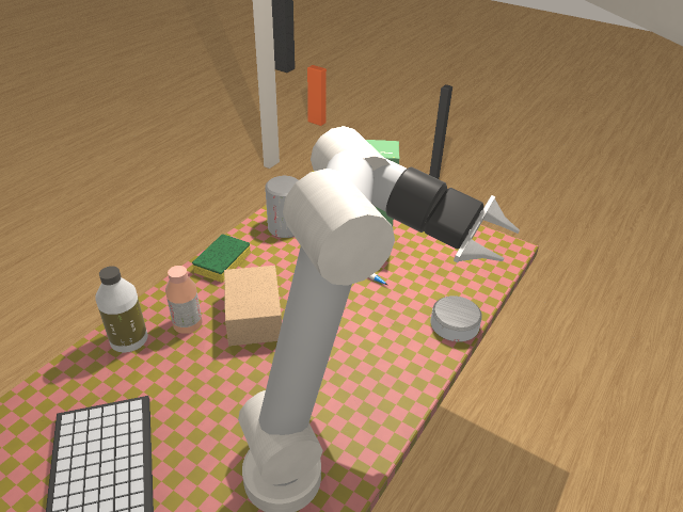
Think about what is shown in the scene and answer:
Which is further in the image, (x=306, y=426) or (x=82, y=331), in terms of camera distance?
(x=82, y=331)

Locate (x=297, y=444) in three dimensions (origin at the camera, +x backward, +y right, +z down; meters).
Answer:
(-0.692, -0.052, 0.221)

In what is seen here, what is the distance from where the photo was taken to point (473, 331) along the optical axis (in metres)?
0.998

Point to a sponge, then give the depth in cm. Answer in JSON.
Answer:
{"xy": [221, 257], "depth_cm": 112.7}

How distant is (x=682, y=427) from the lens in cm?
170.7

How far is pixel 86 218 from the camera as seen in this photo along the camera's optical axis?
2430mm

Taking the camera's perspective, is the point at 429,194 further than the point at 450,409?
No

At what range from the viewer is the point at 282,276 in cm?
112.9

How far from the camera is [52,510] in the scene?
74.7 cm

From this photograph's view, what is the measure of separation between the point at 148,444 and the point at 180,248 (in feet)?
5.038

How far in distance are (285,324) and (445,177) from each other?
2.227 meters

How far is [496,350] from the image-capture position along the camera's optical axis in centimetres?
192.0

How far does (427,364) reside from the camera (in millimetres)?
970

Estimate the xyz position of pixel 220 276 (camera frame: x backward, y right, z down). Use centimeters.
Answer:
(-110.1, -22.6, 3.9)

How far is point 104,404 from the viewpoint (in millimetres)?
876

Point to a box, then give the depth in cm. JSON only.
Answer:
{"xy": [252, 305], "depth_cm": 97.9}

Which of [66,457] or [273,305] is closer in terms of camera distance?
[66,457]

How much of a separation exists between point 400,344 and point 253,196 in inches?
66.93

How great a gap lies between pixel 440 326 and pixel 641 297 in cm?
145.9

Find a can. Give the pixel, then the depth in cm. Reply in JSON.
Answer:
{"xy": [456, 318], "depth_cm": 100.4}

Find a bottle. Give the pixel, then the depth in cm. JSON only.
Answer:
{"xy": [183, 301], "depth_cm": 96.3}
